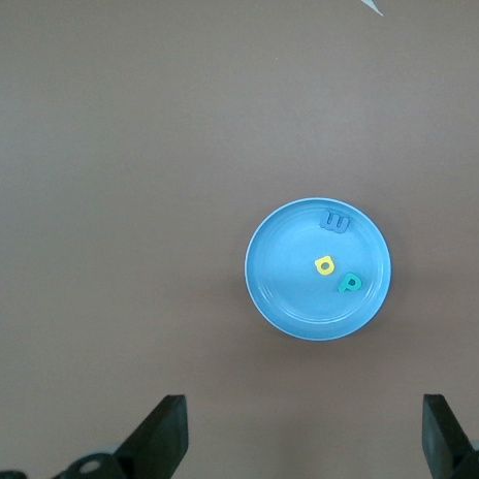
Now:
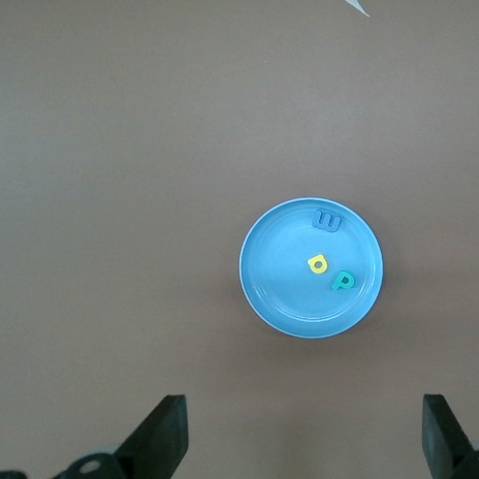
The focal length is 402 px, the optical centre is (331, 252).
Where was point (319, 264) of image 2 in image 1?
[326, 266]
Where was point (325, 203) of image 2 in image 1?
[334, 204]
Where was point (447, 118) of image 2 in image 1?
[459, 120]
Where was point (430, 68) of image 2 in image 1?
[444, 70]
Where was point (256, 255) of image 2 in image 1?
[262, 255]
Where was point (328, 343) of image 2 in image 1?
[333, 345]
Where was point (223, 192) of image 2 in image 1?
[230, 190]
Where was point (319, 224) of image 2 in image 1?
[327, 225]
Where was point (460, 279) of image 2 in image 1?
[468, 283]
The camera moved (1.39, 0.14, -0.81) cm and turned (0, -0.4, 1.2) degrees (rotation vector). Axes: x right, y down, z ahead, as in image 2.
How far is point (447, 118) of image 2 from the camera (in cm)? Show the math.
Match in image 1: (459, 120)
Lens distortion: small
With the camera's turn undone = (459, 120) rotated by (0, 0.4, -1.2) degrees = (459, 117)
Disparity in x = 459 - 447 = 12 px
Pixels from centre = 459 - 331 = 128 px
Depth = (focal length * move right - pixels from centre * move ahead) / disparity = (402 * 1.39 - 128 * (-0.81)) / 12 = (558.78 - (-103.68)) / 12 = 662.46 / 12 = 55.2 cm
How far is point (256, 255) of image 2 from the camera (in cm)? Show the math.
Match in image 1: (262, 255)
Lens distortion: small
With the camera's turn undone = (262, 255) rotated by (0, 0.4, -1.2) degrees = (265, 256)
Disparity in x = 265 - 256 = 9 px, too small to triangulate
Depth ≈ 56.2 cm
